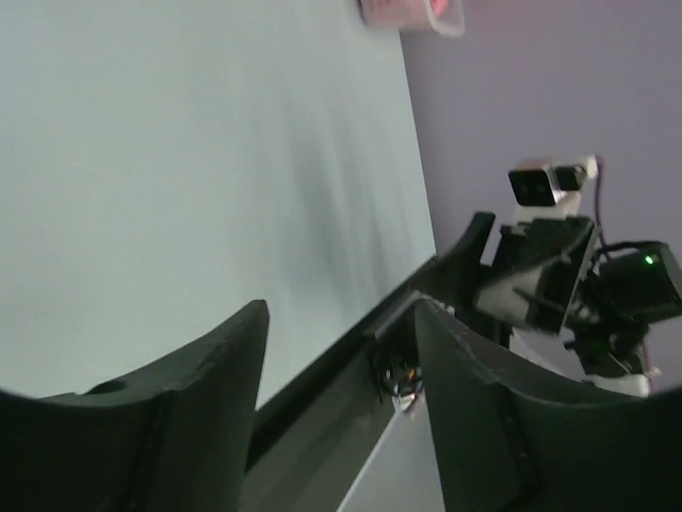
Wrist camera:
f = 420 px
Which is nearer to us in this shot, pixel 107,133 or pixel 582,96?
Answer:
pixel 107,133
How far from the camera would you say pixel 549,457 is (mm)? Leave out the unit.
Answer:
56
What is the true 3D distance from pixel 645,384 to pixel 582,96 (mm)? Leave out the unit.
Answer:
488
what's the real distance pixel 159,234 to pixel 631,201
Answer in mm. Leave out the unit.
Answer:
744
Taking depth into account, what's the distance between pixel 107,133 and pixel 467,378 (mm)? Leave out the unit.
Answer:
252
